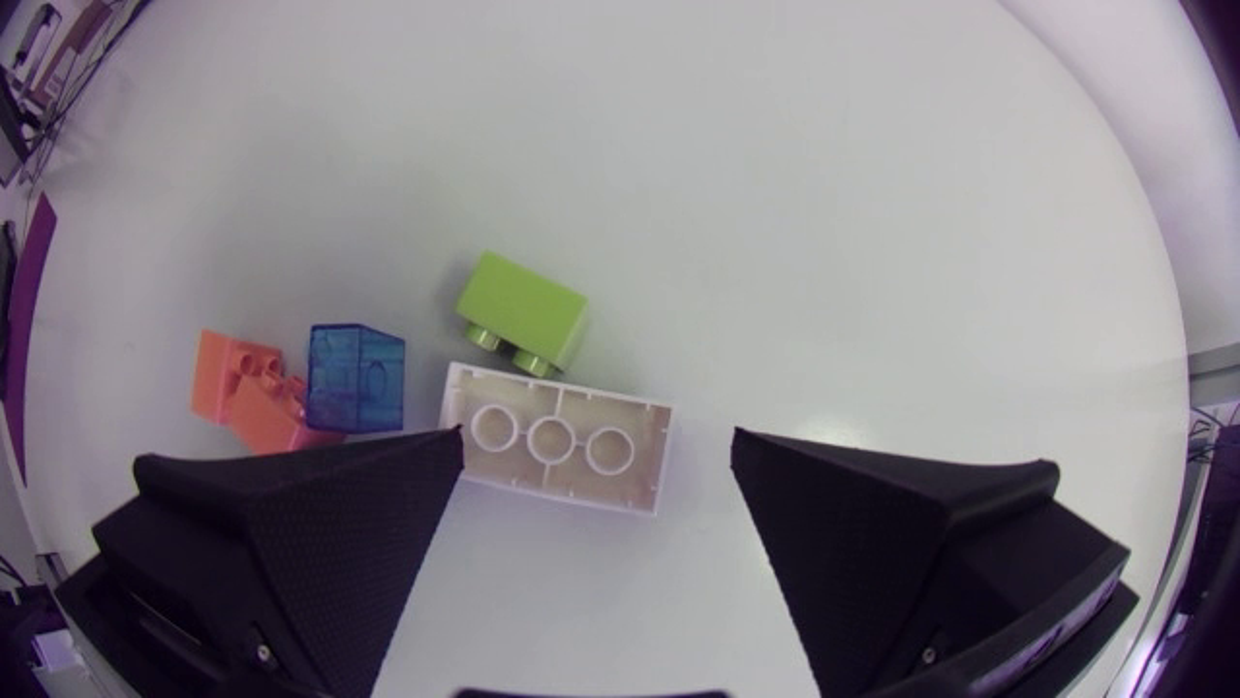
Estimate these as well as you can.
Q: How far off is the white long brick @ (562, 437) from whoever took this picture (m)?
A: 0.117 m
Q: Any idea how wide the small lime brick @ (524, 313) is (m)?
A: 0.021 m
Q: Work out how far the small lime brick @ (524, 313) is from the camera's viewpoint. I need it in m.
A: 0.110 m
